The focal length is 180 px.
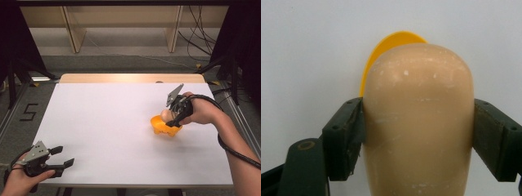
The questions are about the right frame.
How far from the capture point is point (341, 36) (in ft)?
0.627

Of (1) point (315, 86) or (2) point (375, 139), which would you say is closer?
(2) point (375, 139)

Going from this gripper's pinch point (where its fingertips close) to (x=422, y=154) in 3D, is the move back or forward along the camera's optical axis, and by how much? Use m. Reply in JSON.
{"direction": "back", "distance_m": 0.031}

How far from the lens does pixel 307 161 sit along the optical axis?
59 millimetres

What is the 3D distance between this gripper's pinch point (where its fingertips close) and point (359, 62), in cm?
10.1

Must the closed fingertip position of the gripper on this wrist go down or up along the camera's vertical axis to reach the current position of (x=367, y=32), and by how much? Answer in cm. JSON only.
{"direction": "up", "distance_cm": 7.8}

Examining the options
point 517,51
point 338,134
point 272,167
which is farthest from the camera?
point 517,51

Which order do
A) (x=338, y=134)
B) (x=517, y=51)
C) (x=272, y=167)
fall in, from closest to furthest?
(x=338, y=134), (x=272, y=167), (x=517, y=51)

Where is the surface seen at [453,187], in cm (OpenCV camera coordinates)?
(3.1, 4.5, 8.7)

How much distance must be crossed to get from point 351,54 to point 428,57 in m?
0.129

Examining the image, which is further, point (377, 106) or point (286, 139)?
point (286, 139)

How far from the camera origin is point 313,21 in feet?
0.626

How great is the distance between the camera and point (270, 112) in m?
0.180

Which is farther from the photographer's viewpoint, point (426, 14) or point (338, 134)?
point (426, 14)

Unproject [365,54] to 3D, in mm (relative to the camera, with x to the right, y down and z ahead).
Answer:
(-28, -47, 191)

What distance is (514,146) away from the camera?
0.065 meters

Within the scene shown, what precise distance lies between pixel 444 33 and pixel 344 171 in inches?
7.15

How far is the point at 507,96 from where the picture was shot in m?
0.196

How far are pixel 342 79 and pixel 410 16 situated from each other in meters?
0.103

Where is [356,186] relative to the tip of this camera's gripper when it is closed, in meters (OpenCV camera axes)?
(-0.049, 0.083, 0.067)

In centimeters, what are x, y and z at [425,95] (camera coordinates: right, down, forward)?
(1.5, -0.1, 7.7)

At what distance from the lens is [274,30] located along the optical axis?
188 mm

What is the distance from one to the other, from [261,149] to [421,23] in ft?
0.688

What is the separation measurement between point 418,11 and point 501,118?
165mm

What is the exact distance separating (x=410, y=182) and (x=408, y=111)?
35 mm

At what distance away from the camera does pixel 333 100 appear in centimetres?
18.4

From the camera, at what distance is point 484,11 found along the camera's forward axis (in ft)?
0.665
